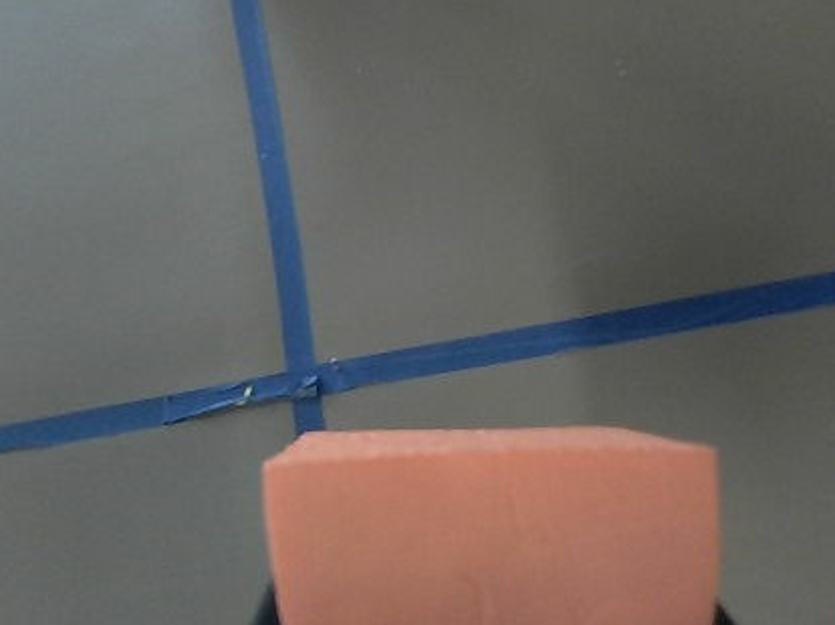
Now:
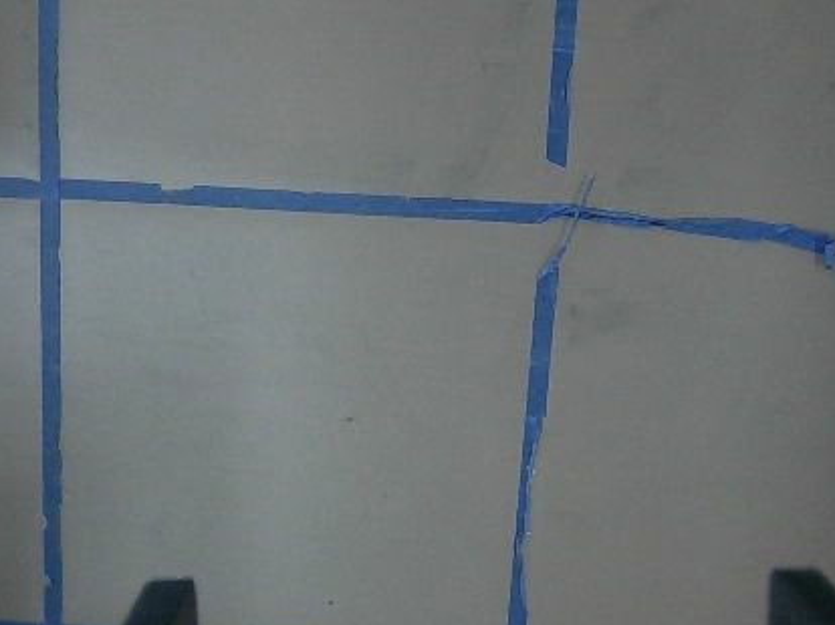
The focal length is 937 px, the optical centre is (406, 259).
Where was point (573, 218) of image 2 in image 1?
out of view
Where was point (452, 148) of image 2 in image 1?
out of view
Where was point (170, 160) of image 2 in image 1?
out of view
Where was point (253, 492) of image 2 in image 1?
out of view
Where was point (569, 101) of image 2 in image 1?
out of view
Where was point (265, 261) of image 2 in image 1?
out of view
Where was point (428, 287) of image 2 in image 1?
out of view
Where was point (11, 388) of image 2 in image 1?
out of view
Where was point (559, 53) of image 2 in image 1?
out of view
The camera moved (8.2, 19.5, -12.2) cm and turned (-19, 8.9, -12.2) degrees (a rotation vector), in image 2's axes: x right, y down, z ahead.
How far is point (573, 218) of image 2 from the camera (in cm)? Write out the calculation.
Same point in image 1: out of view, so can't triangulate
Estimated depth: about 44.6 cm
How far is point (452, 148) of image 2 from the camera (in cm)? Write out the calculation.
Same point in image 1: out of view, so can't triangulate
Estimated depth: about 44.3 cm
